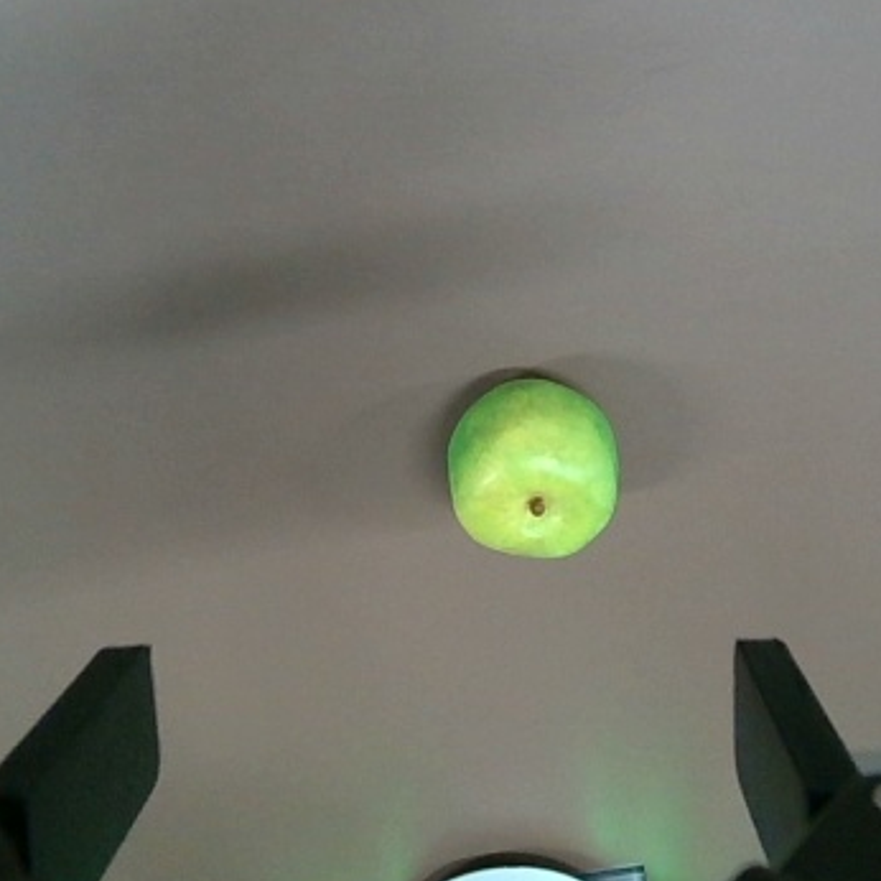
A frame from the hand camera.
the green fruit at 530,449 L-R distance from jaws:
2.3 cm to the right
the green fruit at 530,449 z distance from camera:
43.7 cm
